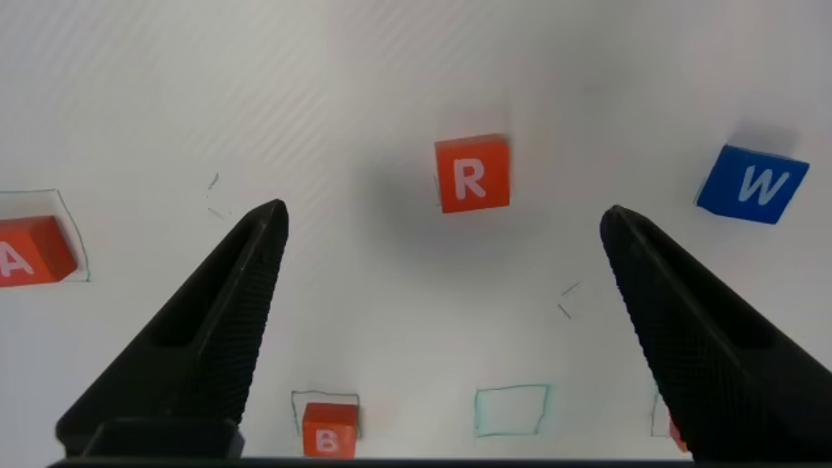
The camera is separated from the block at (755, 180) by 6.9 inches.
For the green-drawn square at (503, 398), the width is 1.7 inches.
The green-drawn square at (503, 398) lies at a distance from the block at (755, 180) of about 6.6 inches.
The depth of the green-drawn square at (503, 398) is 9.7 inches.
